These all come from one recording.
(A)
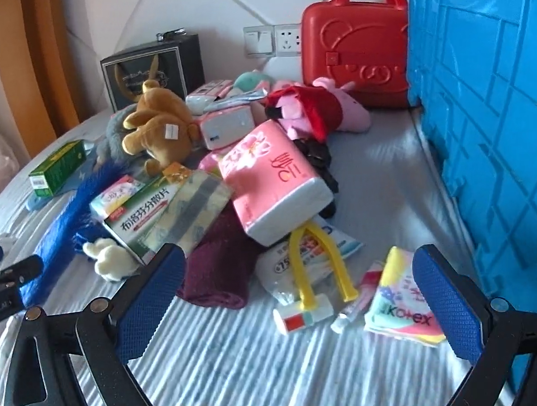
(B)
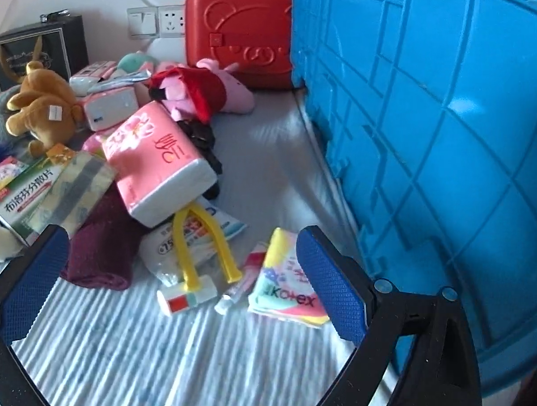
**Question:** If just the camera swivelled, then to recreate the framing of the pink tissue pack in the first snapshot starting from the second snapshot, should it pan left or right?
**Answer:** Left

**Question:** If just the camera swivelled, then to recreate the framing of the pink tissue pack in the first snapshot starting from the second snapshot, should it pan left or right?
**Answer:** Left

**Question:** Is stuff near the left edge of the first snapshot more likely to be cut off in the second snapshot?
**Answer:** Yes

